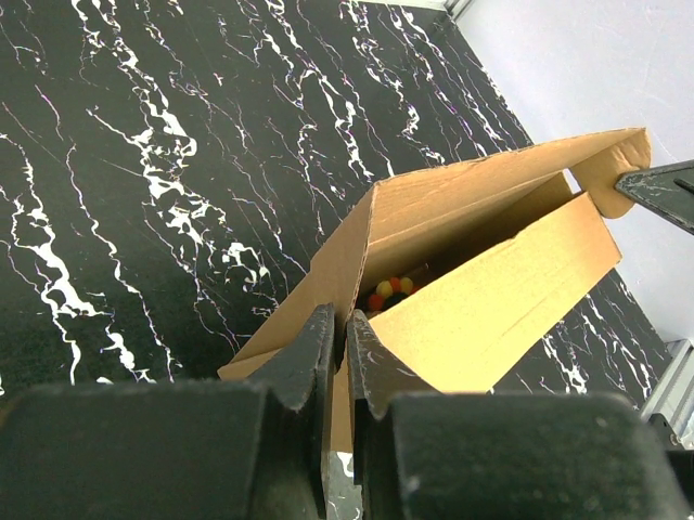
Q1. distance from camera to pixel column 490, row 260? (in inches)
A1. About 9.1 in.

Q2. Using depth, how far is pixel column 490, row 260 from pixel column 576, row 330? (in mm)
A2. About 413 mm.

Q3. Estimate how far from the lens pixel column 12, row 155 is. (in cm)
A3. About 31.0 cm.

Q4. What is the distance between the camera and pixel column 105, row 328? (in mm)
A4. About 295 mm.

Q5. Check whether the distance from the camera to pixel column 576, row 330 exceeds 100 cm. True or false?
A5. False.

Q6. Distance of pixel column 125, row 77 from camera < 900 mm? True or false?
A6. True.

